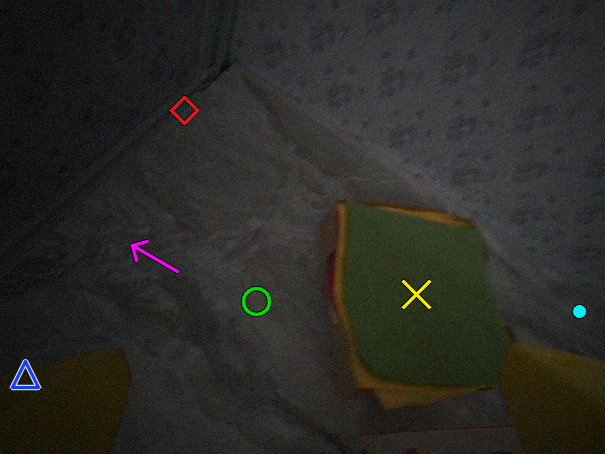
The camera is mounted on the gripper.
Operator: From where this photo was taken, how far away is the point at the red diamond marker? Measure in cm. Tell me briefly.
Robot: 49.7cm from the camera.
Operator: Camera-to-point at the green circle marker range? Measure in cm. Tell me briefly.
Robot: Roughly 40.4cm.
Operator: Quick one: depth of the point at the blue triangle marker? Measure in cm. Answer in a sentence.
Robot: It's 7.6cm away.
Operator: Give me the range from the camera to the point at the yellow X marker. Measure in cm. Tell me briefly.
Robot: 40.9cm from the camera.
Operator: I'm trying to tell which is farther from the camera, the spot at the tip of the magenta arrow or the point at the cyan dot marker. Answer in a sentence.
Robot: The more distant is the point at the cyan dot marker.
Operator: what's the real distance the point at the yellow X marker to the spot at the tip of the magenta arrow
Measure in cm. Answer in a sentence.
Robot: My estimate is 30.9cm.
